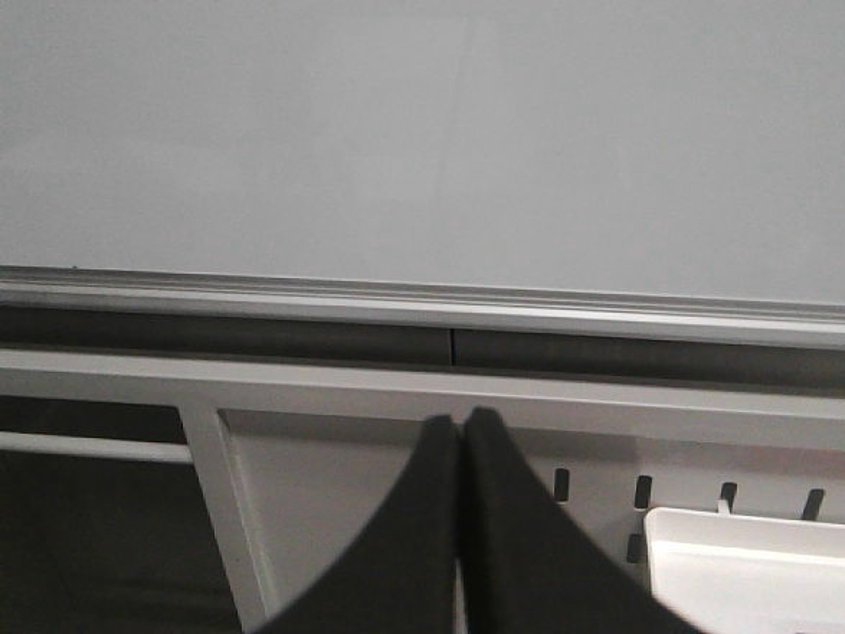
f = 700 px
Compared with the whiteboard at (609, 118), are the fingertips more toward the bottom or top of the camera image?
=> bottom
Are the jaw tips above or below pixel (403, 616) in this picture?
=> above
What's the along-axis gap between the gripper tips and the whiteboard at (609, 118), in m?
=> 0.157
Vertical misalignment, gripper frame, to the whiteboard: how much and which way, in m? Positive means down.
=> -0.034
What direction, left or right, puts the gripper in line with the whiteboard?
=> right
